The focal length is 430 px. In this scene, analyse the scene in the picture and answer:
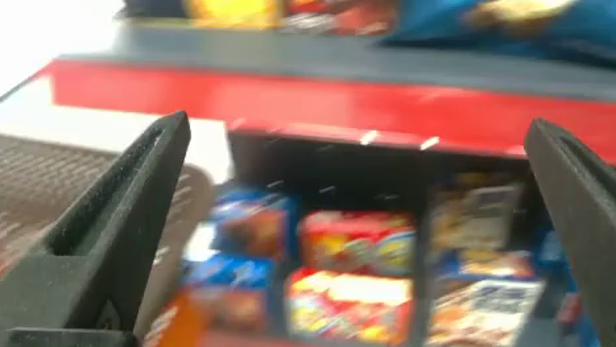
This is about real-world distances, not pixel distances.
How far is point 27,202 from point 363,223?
0.377 meters

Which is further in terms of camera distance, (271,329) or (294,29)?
(271,329)

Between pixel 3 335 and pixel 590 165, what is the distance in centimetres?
11.9

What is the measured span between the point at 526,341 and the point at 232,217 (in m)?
0.408

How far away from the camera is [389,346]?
53.2 cm

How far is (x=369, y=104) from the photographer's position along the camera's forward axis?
0.976 feet

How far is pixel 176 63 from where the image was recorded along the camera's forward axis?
31.5 cm

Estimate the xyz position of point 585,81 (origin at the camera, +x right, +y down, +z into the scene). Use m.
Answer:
(0.191, -0.064, 0.287)

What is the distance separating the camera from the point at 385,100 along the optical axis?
29.5 centimetres

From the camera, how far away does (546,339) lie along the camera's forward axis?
496 mm

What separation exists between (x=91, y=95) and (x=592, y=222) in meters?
0.336

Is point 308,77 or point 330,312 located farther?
point 330,312

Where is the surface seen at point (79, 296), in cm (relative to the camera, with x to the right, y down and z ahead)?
(-3.7, 2.0, 7.1)

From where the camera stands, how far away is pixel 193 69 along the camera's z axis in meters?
0.313

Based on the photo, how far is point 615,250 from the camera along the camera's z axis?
83 millimetres

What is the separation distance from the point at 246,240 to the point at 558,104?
1.553ft

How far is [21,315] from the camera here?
0.223 feet

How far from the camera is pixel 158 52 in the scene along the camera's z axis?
0.330 meters

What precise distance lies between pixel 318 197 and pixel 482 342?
27.4cm

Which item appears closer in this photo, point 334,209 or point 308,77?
point 308,77

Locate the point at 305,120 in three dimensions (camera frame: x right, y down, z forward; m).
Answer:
(-0.002, -0.038, 0.310)
